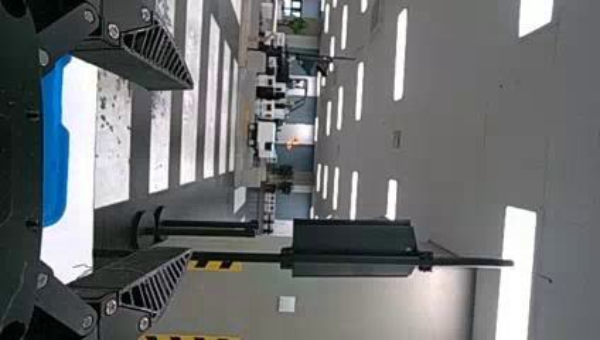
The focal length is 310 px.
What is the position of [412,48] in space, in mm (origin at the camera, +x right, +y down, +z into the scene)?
(1500, -1607, 4078)

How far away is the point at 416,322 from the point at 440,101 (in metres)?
2.190

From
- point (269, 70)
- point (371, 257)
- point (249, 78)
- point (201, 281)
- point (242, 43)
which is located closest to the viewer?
point (371, 257)

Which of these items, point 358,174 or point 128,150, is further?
point 358,174

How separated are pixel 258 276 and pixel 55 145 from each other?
2.215 m

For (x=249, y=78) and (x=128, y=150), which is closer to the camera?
(x=128, y=150)

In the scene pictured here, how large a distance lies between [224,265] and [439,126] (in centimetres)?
254.5

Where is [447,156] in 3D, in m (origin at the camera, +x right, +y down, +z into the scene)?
(1.468, -0.123, 3.038)

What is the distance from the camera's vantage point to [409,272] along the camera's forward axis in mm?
1813

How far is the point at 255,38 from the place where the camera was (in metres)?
6.925

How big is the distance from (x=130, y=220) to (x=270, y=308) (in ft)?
4.127

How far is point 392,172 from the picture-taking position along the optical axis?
4564 mm

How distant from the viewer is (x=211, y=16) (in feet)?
13.418

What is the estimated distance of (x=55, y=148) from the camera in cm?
37.5

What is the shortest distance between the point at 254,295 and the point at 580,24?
2732mm

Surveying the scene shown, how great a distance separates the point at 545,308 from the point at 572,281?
0.270 m

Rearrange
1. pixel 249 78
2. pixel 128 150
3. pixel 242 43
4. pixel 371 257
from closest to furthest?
pixel 371 257
pixel 128 150
pixel 242 43
pixel 249 78

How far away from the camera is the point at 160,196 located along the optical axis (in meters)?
2.755

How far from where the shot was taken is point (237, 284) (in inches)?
94.41

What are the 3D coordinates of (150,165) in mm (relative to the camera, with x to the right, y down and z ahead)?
(-1226, -32, 2501)

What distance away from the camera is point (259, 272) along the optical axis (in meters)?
2.408

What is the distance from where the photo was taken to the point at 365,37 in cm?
650.2

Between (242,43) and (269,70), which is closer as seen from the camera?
(242,43)
